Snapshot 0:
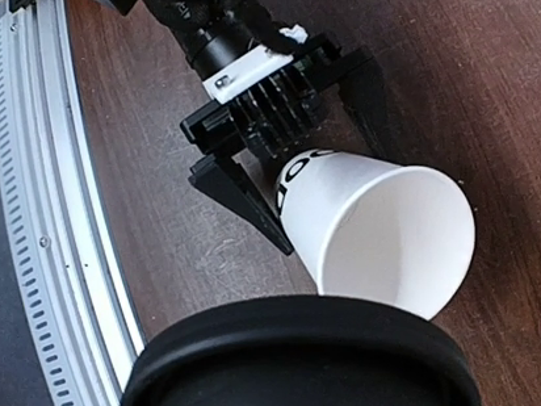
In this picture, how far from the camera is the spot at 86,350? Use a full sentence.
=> Relative to the camera, the spot at 86,350 sits at a depth of 35.8 cm.
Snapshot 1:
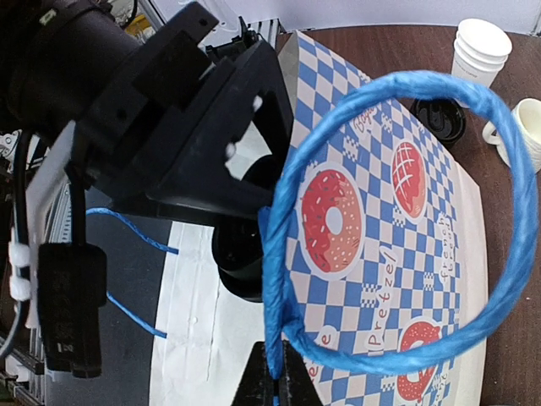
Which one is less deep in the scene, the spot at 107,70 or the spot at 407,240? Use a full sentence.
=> Looking at the spot at 107,70 and the spot at 407,240, what sits nearer the lens is the spot at 107,70.
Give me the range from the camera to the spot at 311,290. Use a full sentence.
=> From the lens, the spot at 311,290 is about 11.3 cm away.
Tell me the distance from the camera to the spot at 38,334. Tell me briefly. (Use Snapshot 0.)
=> The spot at 38,334 is at a depth of 37.8 cm.
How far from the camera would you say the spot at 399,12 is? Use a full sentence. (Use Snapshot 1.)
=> The spot at 399,12 appears at a camera distance of 55.4 cm.
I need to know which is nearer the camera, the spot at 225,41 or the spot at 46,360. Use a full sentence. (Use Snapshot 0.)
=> Weighing the spot at 225,41 against the spot at 46,360 for camera distance, the nearer is the spot at 225,41.
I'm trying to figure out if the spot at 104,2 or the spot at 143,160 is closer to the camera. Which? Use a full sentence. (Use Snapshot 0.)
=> The nearer to the camera, of the spot at 104,2 and the spot at 143,160, is the spot at 104,2.
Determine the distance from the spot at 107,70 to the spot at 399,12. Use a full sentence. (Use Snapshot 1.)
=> Taking depth into account, the spot at 107,70 and the spot at 399,12 are 72.8 cm apart.
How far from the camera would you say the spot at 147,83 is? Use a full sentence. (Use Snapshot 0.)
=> The spot at 147,83 appears at a camera distance of 38.0 cm.
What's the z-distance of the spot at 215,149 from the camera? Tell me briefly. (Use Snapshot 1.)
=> The spot at 215,149 is at a depth of 7.9 cm.
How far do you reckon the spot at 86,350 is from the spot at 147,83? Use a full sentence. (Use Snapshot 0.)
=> The 3D distance between the spot at 86,350 and the spot at 147,83 comes to 24.2 cm.
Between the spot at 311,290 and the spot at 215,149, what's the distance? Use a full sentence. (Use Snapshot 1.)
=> Taking depth into account, the spot at 311,290 and the spot at 215,149 are 6.9 cm apart.
